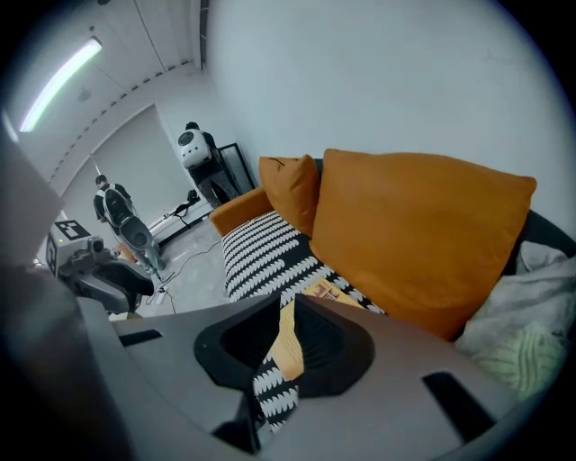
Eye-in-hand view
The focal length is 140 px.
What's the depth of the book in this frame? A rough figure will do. about 14 inches
